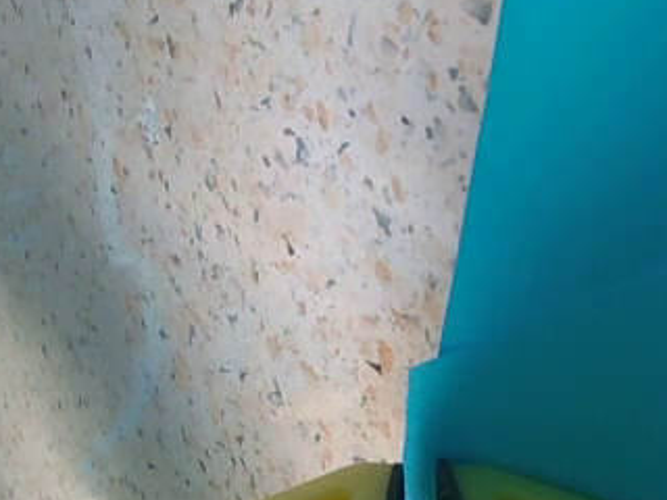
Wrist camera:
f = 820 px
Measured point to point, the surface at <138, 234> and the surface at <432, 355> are 82 mm apart.
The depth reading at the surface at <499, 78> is 71 mm.
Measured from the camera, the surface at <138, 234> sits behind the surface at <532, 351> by 84 mm.
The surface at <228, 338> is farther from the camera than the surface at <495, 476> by 56 mm.
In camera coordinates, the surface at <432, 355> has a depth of 96 mm.
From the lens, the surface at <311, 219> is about 110 mm away.
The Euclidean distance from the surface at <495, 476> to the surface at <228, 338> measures 66 mm.
